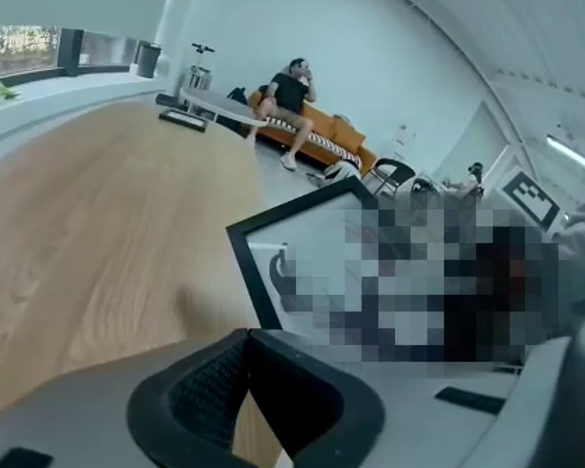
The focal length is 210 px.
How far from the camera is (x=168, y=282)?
204 mm

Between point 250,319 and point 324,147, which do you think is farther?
point 324,147

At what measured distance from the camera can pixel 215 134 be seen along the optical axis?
25.07 inches

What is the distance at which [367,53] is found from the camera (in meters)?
2.44

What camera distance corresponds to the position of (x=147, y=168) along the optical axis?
32.2 centimetres

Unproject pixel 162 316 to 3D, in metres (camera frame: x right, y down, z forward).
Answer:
(-0.125, 0.084, 0.175)

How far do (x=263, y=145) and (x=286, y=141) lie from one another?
1.040ft

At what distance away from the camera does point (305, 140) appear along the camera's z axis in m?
2.44

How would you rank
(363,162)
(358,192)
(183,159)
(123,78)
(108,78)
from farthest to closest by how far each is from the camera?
1. (363,162)
2. (123,78)
3. (108,78)
4. (183,159)
5. (358,192)

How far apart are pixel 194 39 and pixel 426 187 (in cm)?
367.4

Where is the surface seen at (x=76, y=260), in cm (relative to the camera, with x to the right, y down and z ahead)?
(-22.5, 3.0, 14.9)

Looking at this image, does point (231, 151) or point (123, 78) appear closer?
point (231, 151)

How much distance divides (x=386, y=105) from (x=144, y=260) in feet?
12.28

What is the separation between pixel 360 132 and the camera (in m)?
3.12

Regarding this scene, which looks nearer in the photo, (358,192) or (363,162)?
(358,192)

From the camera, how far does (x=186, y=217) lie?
293mm

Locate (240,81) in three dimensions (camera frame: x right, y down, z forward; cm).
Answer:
(-61.4, -207.5, 241.4)

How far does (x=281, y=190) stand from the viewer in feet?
6.13

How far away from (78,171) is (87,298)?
0.24 meters

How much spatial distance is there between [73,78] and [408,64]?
3958mm

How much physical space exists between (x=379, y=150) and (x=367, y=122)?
50.5cm

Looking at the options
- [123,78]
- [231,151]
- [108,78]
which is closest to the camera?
[231,151]

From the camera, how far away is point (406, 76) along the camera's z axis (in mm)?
2676
